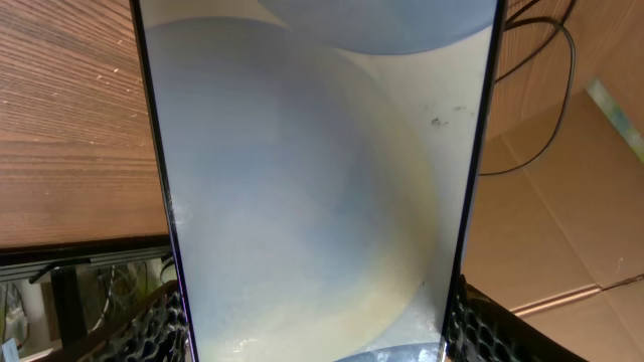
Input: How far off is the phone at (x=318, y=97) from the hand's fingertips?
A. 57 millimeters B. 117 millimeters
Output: A. 57 millimeters
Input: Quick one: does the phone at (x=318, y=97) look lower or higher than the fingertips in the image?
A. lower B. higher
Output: B. higher
